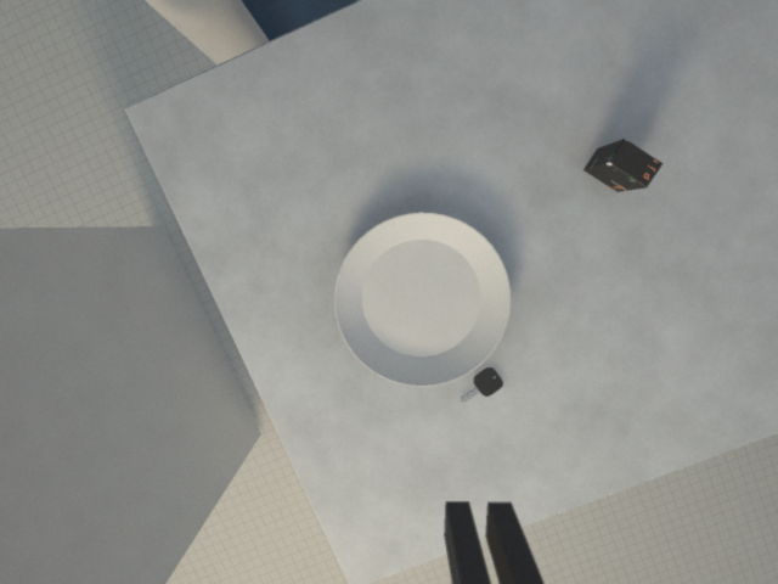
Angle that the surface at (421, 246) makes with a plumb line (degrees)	89°
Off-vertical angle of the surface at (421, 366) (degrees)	56°
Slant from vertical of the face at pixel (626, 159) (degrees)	90°
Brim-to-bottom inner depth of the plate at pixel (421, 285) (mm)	17 mm
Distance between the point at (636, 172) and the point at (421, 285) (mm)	208 mm
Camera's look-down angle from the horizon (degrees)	82°
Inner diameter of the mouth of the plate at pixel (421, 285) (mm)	163 mm
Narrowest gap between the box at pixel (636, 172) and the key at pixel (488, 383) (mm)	206 mm
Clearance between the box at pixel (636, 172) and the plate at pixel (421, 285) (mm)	112 mm
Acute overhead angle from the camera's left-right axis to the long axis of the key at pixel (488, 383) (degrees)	36°
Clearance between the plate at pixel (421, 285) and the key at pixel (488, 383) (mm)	24 mm
